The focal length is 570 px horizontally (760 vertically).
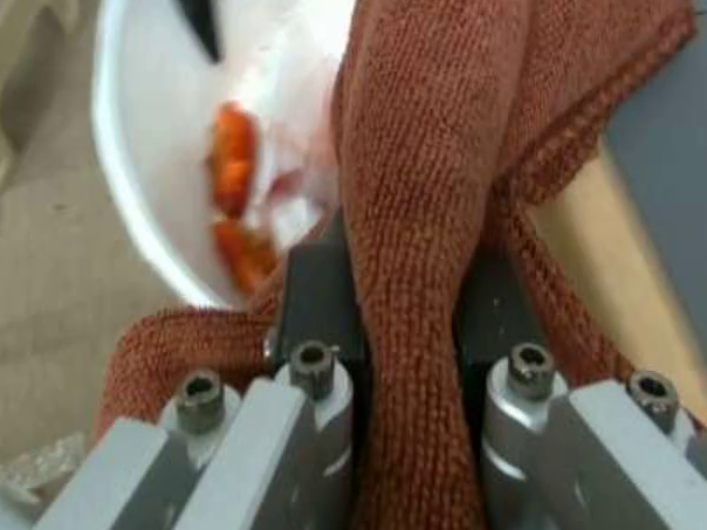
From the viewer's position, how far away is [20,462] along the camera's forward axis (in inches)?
33.76

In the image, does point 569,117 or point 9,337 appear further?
point 9,337

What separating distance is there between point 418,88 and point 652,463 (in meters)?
0.06

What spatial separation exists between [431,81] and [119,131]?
195 millimetres

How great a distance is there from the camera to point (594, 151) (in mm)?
159

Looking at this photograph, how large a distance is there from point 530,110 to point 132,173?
7.43 inches

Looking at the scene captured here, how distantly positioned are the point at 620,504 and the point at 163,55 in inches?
10.53

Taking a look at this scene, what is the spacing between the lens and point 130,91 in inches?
10.44

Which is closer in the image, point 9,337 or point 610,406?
point 610,406

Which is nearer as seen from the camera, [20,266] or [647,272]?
[647,272]

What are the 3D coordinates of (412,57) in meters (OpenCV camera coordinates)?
(0.012, -0.030, 0.110)

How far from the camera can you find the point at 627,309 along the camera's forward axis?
153 mm

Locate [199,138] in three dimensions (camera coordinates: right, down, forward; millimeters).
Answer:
(-83, -51, 302)

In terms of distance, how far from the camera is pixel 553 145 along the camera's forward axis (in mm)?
149

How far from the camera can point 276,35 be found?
321mm

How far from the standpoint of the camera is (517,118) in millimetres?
131

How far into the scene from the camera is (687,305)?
143 millimetres

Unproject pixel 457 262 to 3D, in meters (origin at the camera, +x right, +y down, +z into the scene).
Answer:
(0.019, 0.000, 0.103)

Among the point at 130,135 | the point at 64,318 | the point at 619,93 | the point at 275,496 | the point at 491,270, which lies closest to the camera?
the point at 275,496

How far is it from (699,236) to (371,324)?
0.327 ft

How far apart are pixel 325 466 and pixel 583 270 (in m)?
0.10

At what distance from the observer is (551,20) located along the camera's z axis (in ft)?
0.42

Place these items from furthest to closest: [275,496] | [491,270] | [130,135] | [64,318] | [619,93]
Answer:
[64,318]
[130,135]
[619,93]
[491,270]
[275,496]
